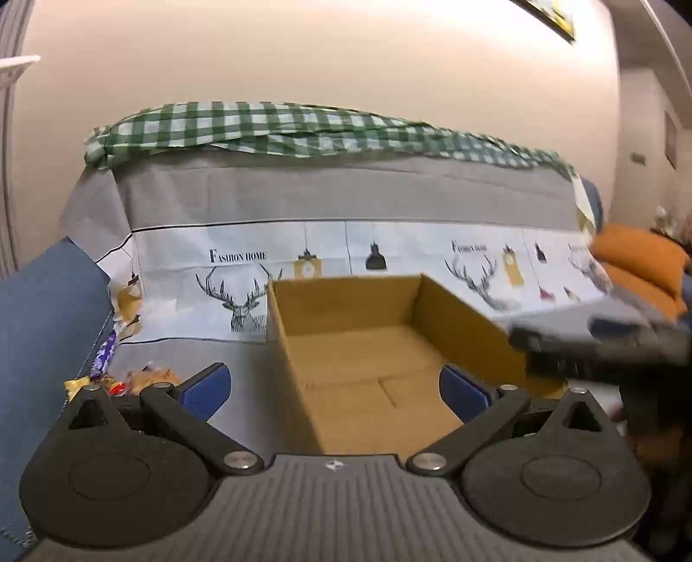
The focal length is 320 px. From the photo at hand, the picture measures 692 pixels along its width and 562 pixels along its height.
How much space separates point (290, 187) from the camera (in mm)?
712

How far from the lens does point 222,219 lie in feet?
2.223

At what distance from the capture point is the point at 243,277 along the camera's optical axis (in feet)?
2.291

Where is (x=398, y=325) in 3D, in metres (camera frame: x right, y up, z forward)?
(0.114, -0.067, 0.596)

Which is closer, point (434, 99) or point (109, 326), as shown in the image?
point (109, 326)

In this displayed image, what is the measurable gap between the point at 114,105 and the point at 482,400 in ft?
3.362

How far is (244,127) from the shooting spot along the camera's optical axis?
0.627 metres

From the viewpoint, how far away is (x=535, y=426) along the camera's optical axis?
79mm

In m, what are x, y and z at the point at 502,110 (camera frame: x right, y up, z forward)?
(0.678, 0.734, 1.040)

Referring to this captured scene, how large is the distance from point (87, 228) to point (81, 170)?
1.030 ft

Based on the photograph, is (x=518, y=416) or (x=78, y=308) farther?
(x=78, y=308)

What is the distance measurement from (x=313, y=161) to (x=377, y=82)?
0.433 m

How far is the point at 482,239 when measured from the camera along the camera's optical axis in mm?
914

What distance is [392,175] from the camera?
0.790 metres

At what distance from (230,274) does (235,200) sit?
0.544 ft

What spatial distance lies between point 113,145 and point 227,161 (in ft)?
0.898

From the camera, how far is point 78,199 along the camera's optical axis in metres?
0.525

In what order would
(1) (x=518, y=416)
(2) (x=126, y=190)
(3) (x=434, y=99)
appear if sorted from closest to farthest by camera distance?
1. (1) (x=518, y=416)
2. (2) (x=126, y=190)
3. (3) (x=434, y=99)

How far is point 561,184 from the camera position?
1000 millimetres

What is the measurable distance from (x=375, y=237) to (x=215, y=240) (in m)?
0.391

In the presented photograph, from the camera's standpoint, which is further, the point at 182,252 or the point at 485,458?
the point at 182,252

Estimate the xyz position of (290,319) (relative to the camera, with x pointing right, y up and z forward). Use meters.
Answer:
(-0.078, -0.051, 0.537)

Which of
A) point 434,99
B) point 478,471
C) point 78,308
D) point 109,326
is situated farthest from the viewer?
point 434,99
